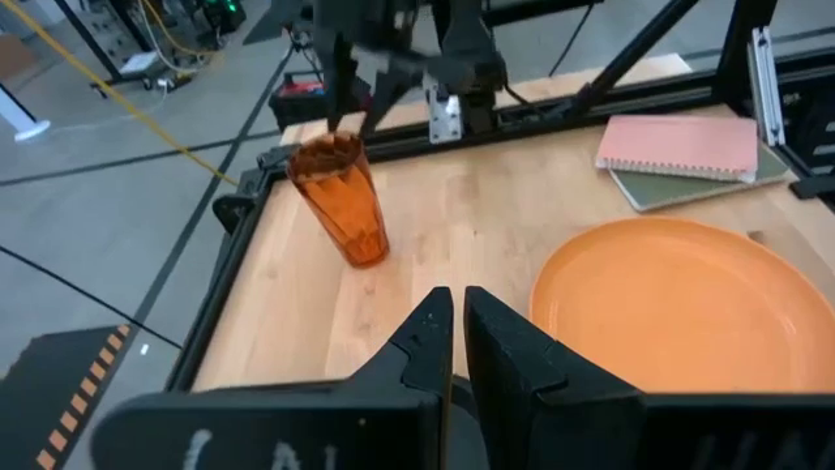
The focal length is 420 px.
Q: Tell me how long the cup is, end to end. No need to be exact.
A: About 0.17 m.
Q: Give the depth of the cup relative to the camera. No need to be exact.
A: About 0.49 m.
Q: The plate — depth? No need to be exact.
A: About 0.44 m.
